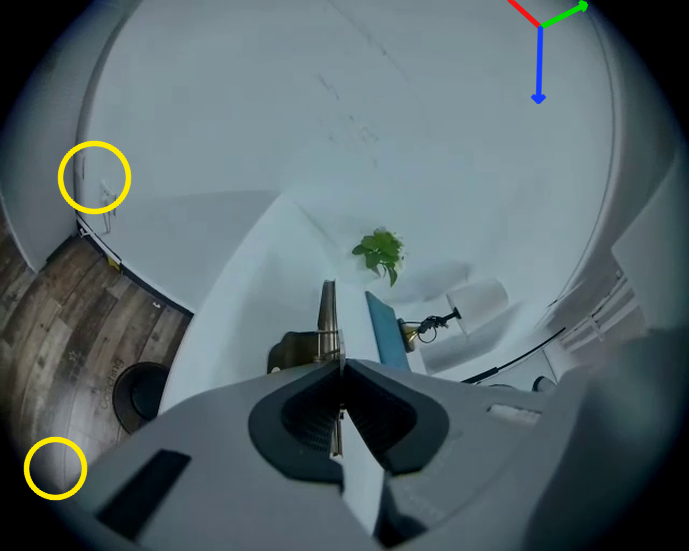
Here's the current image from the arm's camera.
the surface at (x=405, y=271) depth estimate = 19.0 inches.
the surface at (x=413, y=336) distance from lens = 21.0 inches.
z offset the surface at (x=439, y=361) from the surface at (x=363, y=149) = 35.4 inches.
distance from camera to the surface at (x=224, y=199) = 11.4 inches.
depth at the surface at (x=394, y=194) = 12.6 inches.
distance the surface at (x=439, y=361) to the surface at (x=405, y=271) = 46.0 inches.
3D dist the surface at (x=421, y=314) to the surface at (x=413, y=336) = 5.9 inches.
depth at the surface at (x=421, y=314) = 25.5 inches.
